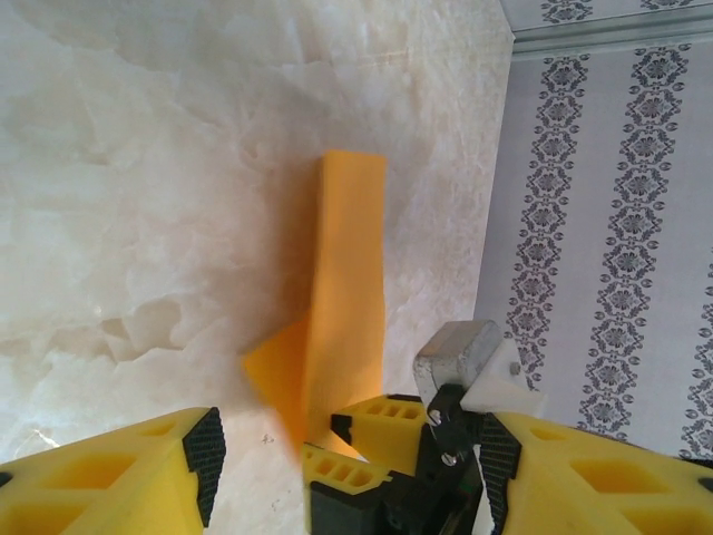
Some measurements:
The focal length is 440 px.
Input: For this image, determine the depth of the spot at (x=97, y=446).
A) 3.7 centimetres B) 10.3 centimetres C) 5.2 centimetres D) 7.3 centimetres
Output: D)
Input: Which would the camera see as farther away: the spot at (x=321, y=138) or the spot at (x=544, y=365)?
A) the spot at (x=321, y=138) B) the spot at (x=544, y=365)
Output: B)
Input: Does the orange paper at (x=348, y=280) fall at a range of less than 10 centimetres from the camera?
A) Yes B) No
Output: B)
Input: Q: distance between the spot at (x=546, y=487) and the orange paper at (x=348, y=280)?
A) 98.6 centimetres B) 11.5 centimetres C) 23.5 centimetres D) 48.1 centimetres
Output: C)
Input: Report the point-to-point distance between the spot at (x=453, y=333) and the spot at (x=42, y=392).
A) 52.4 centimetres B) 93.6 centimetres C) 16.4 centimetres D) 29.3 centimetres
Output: C)
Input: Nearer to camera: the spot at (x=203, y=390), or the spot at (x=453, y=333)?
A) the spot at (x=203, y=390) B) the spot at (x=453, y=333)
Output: B)
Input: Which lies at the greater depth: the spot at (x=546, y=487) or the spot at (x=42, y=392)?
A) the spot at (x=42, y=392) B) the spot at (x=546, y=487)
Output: A)
